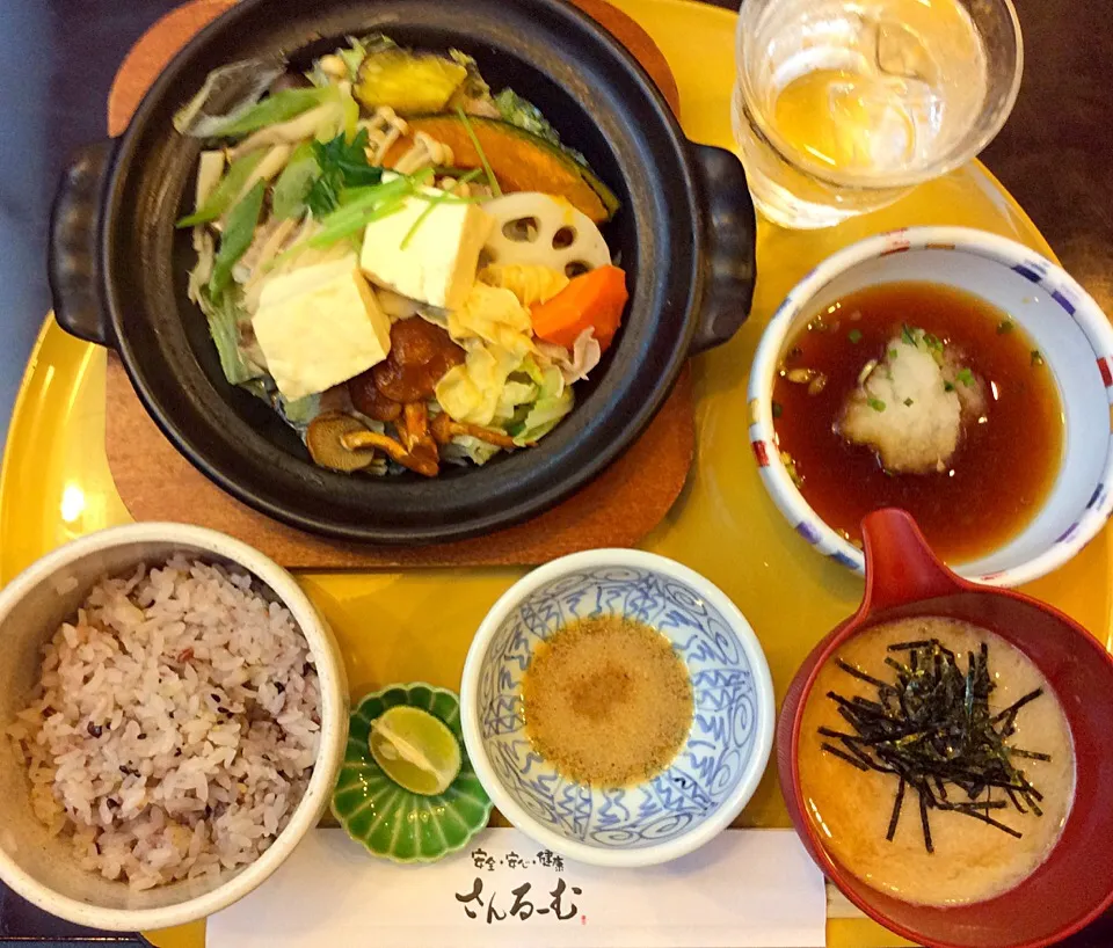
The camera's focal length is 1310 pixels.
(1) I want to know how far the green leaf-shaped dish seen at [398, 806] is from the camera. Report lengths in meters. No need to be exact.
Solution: 0.42m
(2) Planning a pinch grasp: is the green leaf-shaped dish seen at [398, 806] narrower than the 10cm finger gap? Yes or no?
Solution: yes
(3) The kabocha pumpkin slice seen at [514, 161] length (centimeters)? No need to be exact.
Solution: 7cm
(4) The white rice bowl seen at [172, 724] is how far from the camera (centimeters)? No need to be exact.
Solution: 40cm
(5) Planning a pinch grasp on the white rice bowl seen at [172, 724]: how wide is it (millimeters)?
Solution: 101mm
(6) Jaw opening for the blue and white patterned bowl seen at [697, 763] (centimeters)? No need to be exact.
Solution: 10cm
